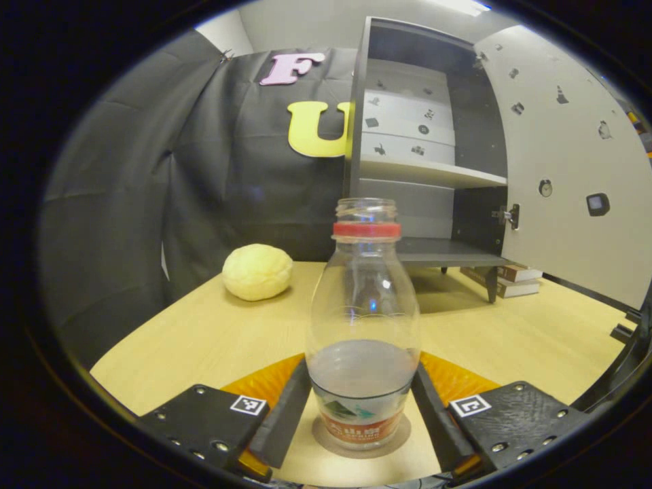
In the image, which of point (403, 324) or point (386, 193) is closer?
point (403, 324)

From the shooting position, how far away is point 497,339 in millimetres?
268

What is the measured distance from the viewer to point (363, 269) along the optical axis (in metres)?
0.095

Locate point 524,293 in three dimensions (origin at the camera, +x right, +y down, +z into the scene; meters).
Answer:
(0.568, 0.163, 0.416)

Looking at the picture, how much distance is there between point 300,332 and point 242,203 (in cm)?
62.4

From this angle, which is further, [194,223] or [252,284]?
[194,223]

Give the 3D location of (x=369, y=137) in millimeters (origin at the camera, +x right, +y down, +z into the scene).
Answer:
(128, -395, 614)

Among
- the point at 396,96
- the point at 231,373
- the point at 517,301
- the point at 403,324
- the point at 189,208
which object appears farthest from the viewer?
the point at 189,208

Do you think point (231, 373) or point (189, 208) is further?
point (189, 208)

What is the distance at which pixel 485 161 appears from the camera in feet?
1.426

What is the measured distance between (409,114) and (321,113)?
0.356m

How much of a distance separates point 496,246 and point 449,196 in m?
0.273

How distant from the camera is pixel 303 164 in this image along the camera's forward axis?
75.5 cm

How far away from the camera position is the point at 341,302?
95mm

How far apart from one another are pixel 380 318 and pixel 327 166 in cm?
75.9

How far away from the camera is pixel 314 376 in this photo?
0.098 meters

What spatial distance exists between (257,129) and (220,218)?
430mm

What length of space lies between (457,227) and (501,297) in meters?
0.285

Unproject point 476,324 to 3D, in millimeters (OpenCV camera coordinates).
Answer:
(298, 189, 334)

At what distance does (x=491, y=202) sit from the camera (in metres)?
0.417

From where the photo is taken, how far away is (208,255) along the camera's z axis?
0.834m

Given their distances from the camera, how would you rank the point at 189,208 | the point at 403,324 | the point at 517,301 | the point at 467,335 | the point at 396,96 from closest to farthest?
the point at 403,324 < the point at 467,335 < the point at 517,301 < the point at 396,96 < the point at 189,208

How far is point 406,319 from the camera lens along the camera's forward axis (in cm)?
9.1
